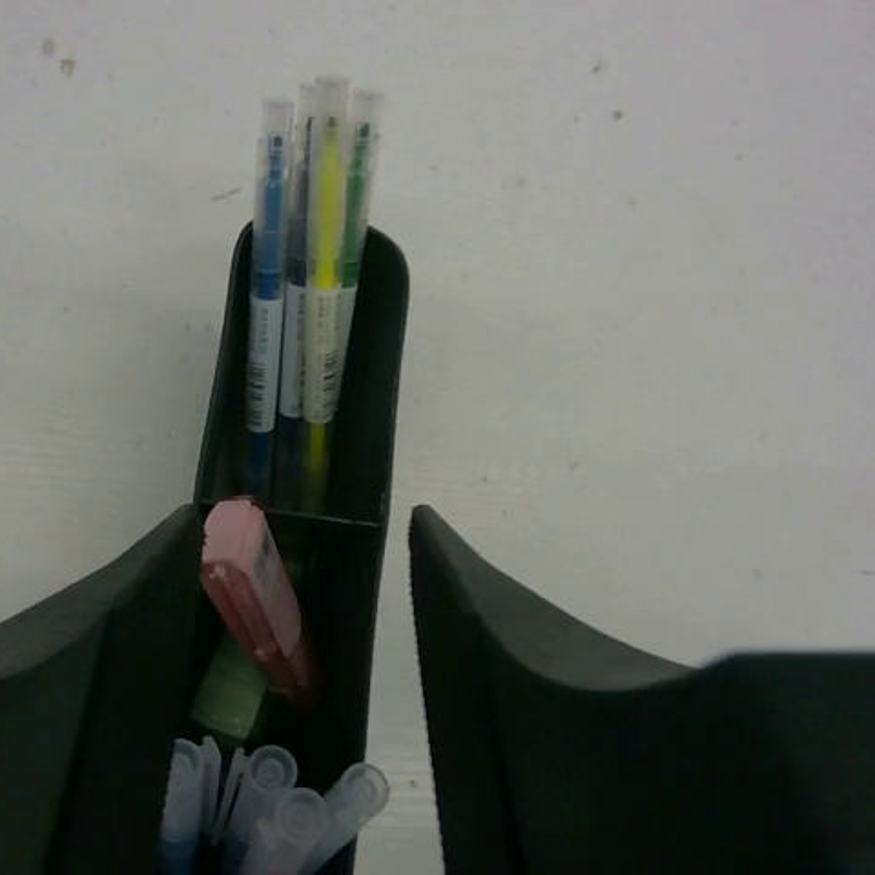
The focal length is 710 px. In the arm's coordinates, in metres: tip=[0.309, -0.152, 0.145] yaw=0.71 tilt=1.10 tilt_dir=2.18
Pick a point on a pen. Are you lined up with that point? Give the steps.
Pen: at (279, 164)
Where the gripper would land if it went straight down: (276, 572)
Error right in the picture ≈ -0.004 m
Error up in the picture ≈ 0.103 m
Picture right, in the arm's axes = (cos(yaw), sin(yaw)) = (cos(0.71), sin(0.71)) = (0.758, 0.652)
Picture up, in the arm's axes = (-sin(yaw), cos(yaw)) = (-0.652, 0.758)
Move = error right × picture right + error up × picture up = -0.004 × (0.758, 0.652) + 0.103 × (-0.652, 0.758) = (-0.070, 0.075) m
New position = tip + move = (0.309, -0.152) + (-0.070, 0.075) = (0.239, -0.077) m
Distance to move = √((-0.070)² + 0.075²) = 0.103 m
Lined up (within 0.02 m)? 0.103 ≥ 0.02, so no
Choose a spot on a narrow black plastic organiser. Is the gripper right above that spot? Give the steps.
Narrow black plastic organiser: at (332, 547)
Where the gripper would land if it went straight down: (276, 572)
Error right in the picture ≈ 0.019 m
Error up in the picture ≈ 0.008 m
Picture right, in the arm's axes = (cos(yaw), sin(yaw)) = (cos(0.71), sin(0.71)) = (0.758, 0.652)
Picture up, in the arm's axes = (-sin(yaw), cos(yaw)) = (-0.652, 0.758)
Move = error right × picture right + error up × picture up = 0.019 × (0.758, 0.652) + 0.008 × (-0.652, 0.758) = (0.009, 0.018) m
New position = tip + move = (0.309, -0.152) + (0.009, 0.018) = (0.318, -0.134) m
Distance to move = √(0.009² + 0.018²) = 0.02012 m
Lined up (within 0.02 m)? 0.02012 ≥ 0.02, so no
